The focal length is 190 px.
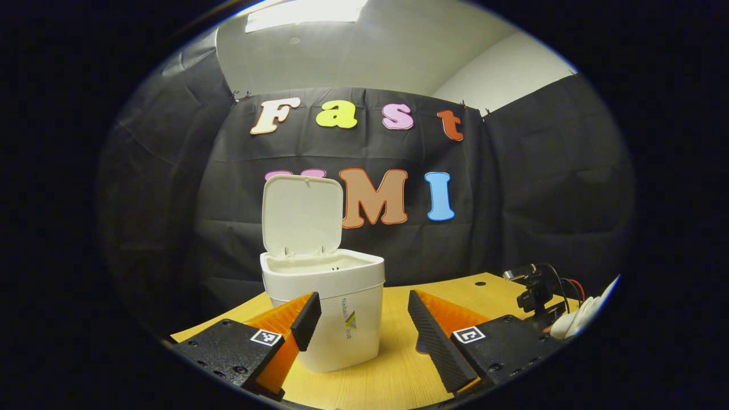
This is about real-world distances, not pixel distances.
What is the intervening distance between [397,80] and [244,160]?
203.7 cm

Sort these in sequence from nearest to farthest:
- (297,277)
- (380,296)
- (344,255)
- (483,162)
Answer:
(297,277) → (380,296) → (344,255) → (483,162)

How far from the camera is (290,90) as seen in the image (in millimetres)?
880

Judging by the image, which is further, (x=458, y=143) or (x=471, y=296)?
(x=458, y=143)

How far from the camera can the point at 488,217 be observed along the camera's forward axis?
0.84 metres

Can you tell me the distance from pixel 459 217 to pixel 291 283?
0.90 metres

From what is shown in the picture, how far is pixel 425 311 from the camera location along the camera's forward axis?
0.10m

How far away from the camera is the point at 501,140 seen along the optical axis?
80.9 cm

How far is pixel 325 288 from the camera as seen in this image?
8.54 inches

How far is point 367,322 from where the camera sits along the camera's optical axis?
26.0cm

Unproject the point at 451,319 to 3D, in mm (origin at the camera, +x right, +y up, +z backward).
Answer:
(56, -82, -83)

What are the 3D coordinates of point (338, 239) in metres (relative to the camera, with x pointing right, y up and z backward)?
(-0.062, -0.091, -0.427)

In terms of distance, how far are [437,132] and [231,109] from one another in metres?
1.35

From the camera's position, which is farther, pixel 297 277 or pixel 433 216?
pixel 433 216

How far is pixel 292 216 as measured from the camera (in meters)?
0.36

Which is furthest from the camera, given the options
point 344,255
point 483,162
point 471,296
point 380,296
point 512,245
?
point 483,162

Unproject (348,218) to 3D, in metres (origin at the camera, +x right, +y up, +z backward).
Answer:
(-0.071, -0.061, -0.812)

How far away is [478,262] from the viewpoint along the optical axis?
83.4 centimetres

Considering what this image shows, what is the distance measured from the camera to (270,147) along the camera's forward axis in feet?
2.63

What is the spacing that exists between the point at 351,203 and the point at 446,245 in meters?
0.55

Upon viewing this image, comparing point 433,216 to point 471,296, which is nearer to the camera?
point 471,296

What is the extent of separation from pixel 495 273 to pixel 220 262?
1.59 m

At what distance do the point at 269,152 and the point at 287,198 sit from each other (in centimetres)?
62.8
